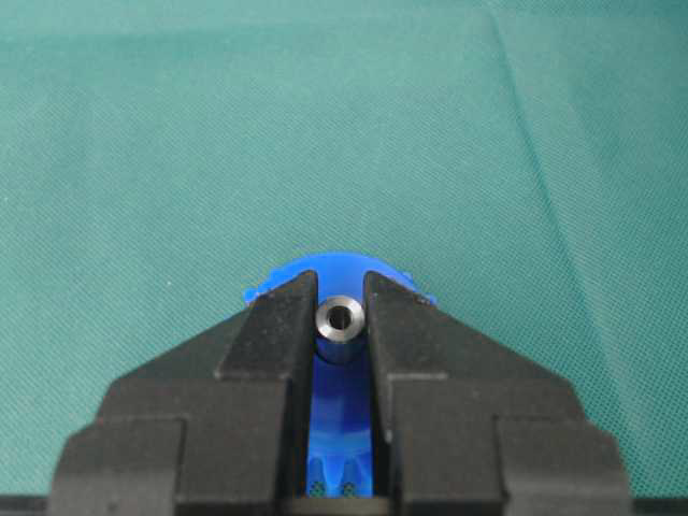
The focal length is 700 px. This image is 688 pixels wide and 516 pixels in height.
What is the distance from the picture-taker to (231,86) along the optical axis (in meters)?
0.27

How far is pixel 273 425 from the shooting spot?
0.09 metres

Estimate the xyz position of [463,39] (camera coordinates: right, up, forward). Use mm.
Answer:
(50, 92, 281)

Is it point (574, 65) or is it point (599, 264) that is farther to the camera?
point (574, 65)

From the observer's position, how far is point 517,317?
222mm

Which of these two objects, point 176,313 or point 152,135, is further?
point 152,135

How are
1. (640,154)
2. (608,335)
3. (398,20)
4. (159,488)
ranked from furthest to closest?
(398,20)
(640,154)
(608,335)
(159,488)

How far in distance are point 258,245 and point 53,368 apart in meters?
0.07

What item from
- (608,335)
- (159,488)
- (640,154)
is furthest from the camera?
(640,154)

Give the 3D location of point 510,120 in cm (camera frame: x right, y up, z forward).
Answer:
(6.4, 5.5, 26.1)

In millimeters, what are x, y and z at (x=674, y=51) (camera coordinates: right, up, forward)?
(134, 87, 280)

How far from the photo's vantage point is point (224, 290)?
22.5 cm

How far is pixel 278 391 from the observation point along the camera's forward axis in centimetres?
9.4

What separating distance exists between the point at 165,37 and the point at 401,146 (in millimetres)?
107

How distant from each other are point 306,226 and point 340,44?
8.6 cm

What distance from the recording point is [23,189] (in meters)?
0.24

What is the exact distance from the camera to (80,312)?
0.723ft

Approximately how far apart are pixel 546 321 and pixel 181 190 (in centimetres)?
13.0

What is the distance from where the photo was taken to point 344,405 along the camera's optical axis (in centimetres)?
16.0

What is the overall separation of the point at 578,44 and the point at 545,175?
0.07 metres

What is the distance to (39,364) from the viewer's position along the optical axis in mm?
212

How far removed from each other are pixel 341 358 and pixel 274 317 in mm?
38
